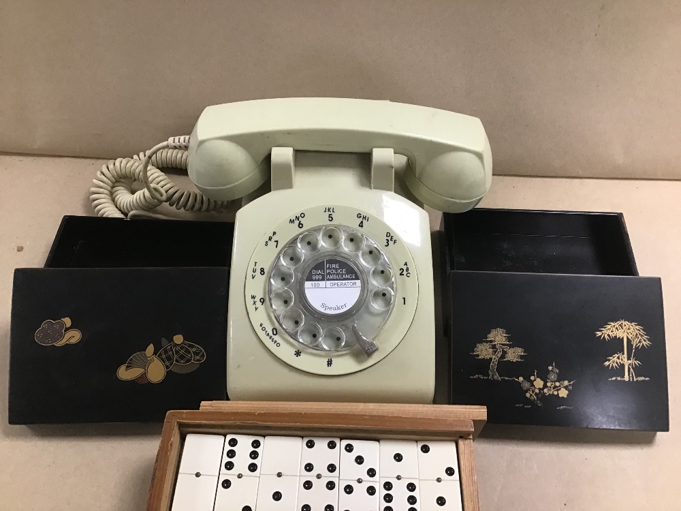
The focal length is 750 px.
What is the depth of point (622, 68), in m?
0.548
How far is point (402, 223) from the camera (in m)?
0.484
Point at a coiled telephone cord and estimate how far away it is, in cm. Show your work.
Position in the image: (152, 180)
Edges: (90, 189), (230, 202)
Span in the image = √((230 − 90)² + (202 − 189)²) = 141 px
Physical span ≈ 11.0 cm
Depth = focal length × physical span ÷ span in the image = 750 × 11.0 ÷ 141 = 58.5 cm
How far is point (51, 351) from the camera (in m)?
0.489
